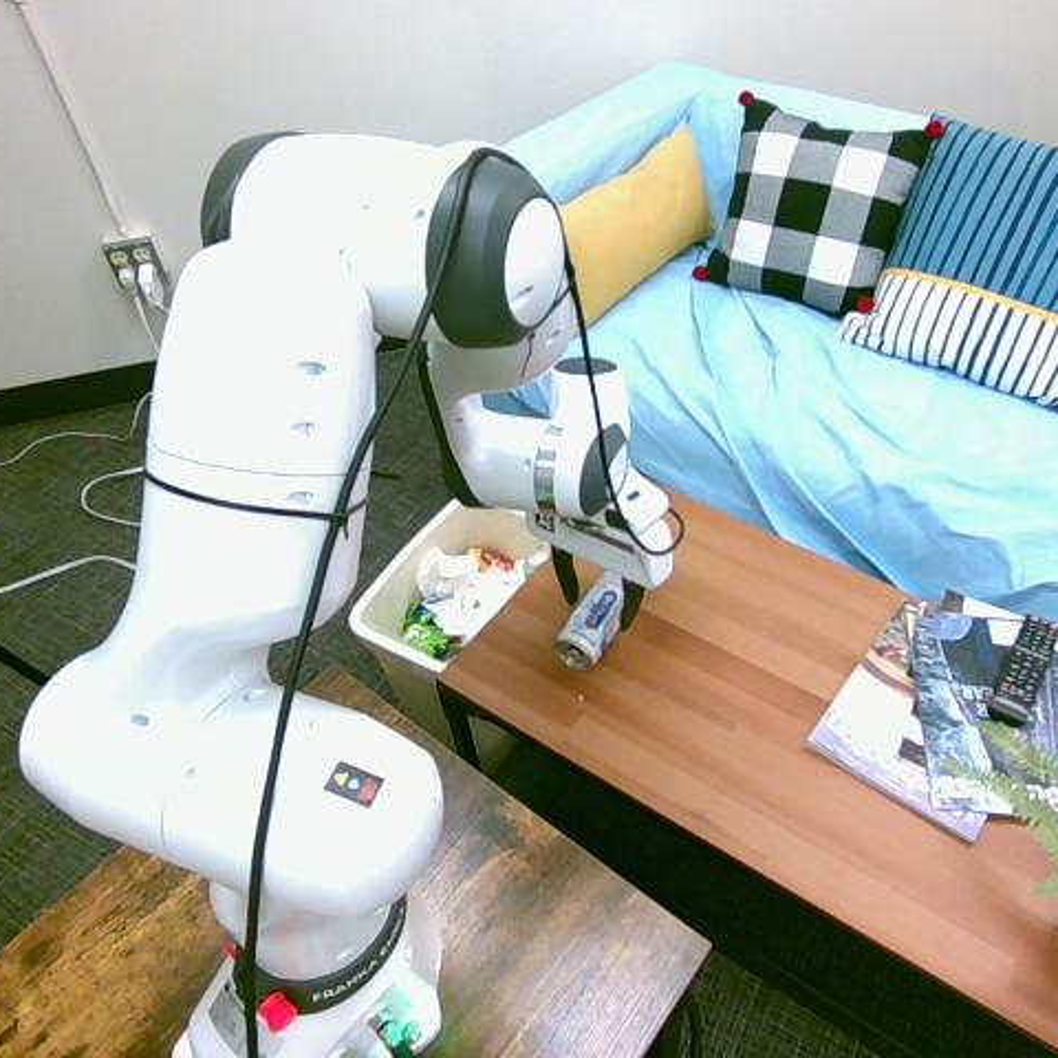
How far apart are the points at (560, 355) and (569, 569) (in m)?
0.47
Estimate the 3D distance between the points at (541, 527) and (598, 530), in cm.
9.6
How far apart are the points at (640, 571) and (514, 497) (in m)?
0.20
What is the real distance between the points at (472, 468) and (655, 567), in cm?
24.6
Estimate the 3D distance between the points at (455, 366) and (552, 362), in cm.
8.9
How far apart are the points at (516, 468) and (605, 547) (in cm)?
20.3
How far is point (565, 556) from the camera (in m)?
1.09
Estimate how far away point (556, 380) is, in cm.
90.7
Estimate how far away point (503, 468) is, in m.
0.86
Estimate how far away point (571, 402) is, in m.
0.88
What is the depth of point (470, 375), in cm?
71.0
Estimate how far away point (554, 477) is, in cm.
85.2
